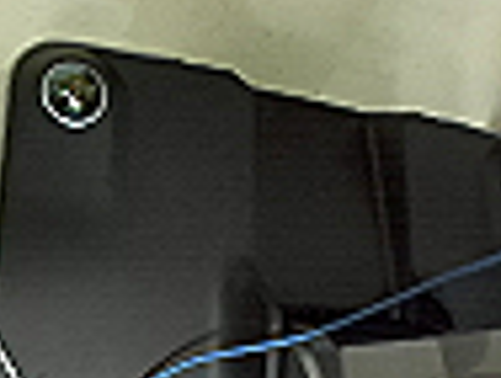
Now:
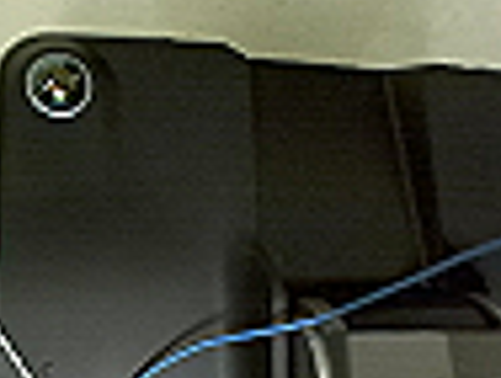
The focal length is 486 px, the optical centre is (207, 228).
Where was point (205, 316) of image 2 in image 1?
[200, 332]
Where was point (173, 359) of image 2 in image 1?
[164, 375]
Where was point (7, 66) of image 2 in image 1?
[23, 69]
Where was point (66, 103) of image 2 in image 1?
[79, 113]
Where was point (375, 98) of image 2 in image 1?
[356, 138]
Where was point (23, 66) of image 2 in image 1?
[40, 71]
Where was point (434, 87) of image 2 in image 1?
[411, 134]
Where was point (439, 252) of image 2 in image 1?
[408, 281]
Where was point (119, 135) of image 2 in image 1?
[128, 150]
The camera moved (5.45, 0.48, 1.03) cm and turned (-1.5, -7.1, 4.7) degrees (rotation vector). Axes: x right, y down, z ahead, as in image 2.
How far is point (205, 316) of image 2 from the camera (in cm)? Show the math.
Match in image 1: (200, 332)
Lens distortion: small
Corrected for the turn = (200, 332) rotated by (1.5, 7.1, -4.7) degrees = (268, 317)
Disparity in x = 268 - 205 = 63 px
Pixels from centre = 268 - 207 = 61 px
Depth = (focal length · move right - pixels from centre · move ahead) / disparity = (486 · 5.45 - 61 · 1.03) / 63 = (2648.7 - 62.83) / 63 = 2585.87 / 63 = 41.0 cm
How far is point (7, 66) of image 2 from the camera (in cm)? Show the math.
Match in image 1: (23, 69)
Lens distortion: small
Corrected for the turn = (23, 69) rotated by (1.5, 7.1, -4.7) degrees = (75, 74)
Disparity in x = 75 - 7 = 68 px
Pixels from centre = 75 - 207 = -132 px
Depth = (focal length · move right - pixels from centre · move ahead) / disparity = (486 · 5.45 - (-132) · 1.03) / 68 = (2648.7 - (-135.96)) / 68 = 2784.66 / 68 = 41.0 cm
